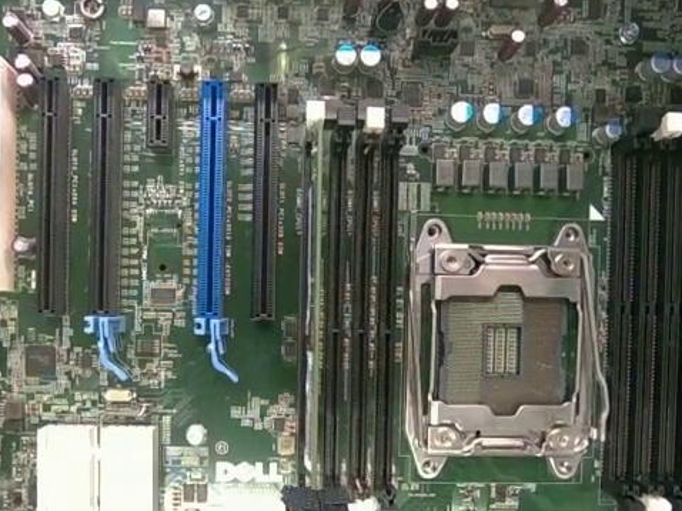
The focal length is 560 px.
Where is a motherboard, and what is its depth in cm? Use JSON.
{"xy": [375, 241], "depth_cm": 22.3}
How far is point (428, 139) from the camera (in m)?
0.224
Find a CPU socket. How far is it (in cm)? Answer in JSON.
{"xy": [505, 381], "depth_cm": 22.4}
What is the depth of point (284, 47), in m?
0.222
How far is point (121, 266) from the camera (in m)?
0.221
